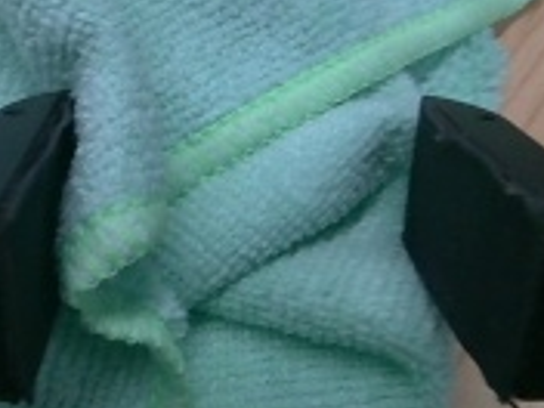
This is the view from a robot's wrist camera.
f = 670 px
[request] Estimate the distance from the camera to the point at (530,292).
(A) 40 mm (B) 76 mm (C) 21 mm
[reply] (B)
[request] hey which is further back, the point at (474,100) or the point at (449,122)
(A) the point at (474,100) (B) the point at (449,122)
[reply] (A)
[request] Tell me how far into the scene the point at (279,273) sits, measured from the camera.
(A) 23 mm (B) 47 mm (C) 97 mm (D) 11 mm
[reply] (C)
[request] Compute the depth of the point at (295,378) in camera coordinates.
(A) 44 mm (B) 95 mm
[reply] (B)
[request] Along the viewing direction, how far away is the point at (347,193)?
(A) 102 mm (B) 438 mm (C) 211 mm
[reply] (A)
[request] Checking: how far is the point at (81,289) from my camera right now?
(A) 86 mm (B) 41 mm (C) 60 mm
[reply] (A)
